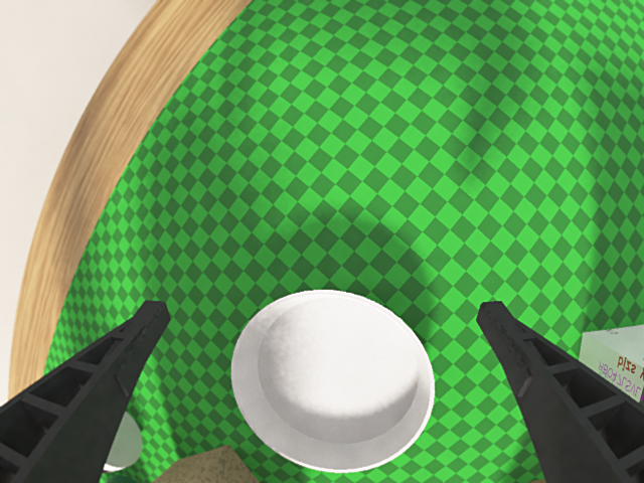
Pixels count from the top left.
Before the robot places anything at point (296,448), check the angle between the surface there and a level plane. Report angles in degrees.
76°.
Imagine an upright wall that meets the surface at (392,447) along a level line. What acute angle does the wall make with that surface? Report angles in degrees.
12°.
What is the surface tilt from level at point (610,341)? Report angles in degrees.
90°.
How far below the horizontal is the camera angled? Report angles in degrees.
76°.
